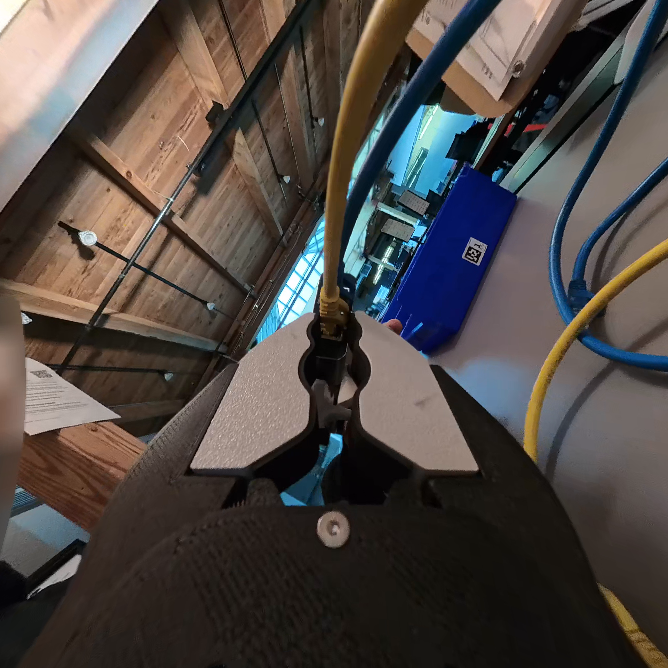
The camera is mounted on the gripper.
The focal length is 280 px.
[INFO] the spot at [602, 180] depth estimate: 239 mm
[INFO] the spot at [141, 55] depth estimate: 2234 mm
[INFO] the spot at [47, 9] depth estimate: 1316 mm
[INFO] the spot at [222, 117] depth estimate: 2728 mm
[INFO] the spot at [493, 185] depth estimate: 465 mm
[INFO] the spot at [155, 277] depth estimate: 3350 mm
